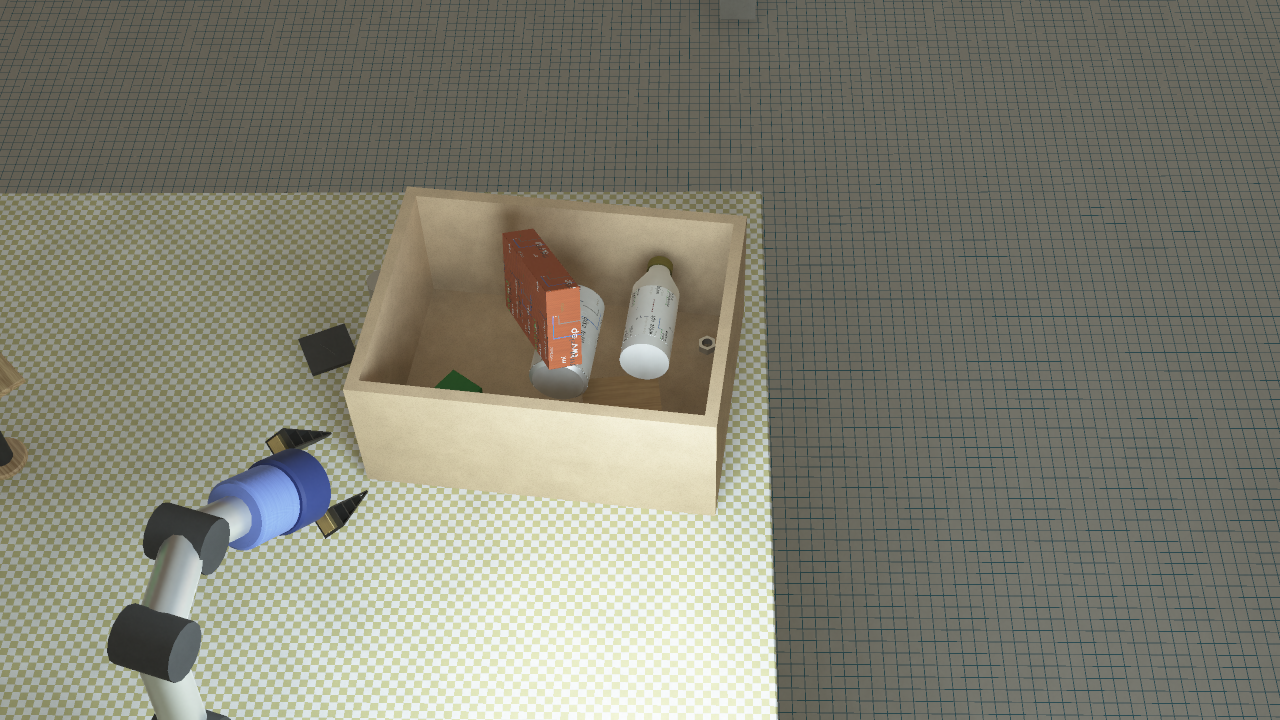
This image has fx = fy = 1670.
Looking at this photo, is the box located at <542, 298> or pixel <1029, 367> farther from where the picture was taken? Answer: Pixel <1029, 367>.
How far is pixel <598, 261> from where the picture was taken (feet)? Round it. Answer: 7 ft.
Compute the depth of the bottle located at <651, 322> in camera coordinates. (Unit: feet) Round it. Answer: 6 ft.
Where along the depth axis is the tile located at <328, 349>, counting from the camera (feet)? Round it. Answer: 7 ft.
Which of these two is further from the camera: pixel <1206, 626>, pixel <633, 260>? Answer: Pixel <1206, 626>.
Estimate the camera's range to pixel <889, 484>. (Unit: feet) Round it. Answer: 9 ft.
